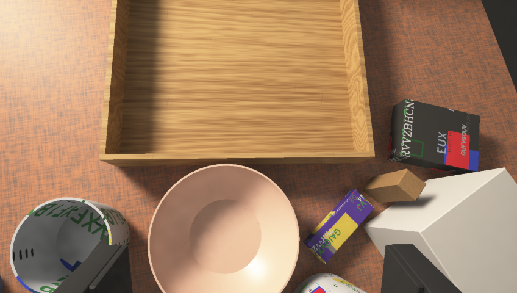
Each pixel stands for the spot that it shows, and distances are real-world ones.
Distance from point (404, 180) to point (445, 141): 9.0 cm
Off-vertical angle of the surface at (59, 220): 5 degrees
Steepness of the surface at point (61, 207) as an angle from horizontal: 86 degrees
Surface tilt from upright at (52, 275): 4 degrees
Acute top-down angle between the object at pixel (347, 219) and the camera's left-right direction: 44 degrees
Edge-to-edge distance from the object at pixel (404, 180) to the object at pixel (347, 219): 0.8 cm
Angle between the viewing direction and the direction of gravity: 13 degrees
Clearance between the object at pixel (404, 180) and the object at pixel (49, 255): 21.8 cm
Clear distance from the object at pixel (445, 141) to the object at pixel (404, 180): 2.6 cm
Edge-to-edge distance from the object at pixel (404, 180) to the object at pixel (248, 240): 7.9 cm
